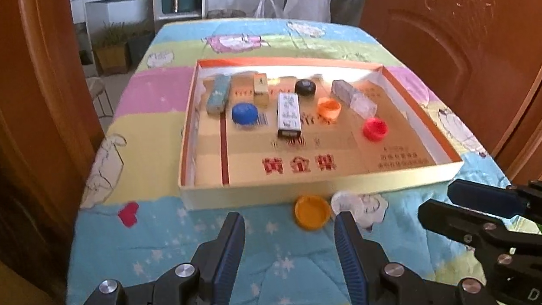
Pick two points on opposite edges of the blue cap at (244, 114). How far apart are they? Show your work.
Actual size ≈ 3.0 cm
Endpoints: (231, 114), (258, 114)
Size in the image = 258 - 231 = 27 px
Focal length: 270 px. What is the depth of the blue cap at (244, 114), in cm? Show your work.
Depth = focal length · actual size / size in the image = 270 · 3.0 / 27 = 30.0 cm
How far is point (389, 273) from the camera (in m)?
0.075
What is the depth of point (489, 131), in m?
0.565
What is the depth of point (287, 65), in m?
0.383
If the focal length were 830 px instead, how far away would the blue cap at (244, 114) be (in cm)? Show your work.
Depth = focal length · actual size / size in the image = 830 · 3.0 / 27 = 92.2 cm
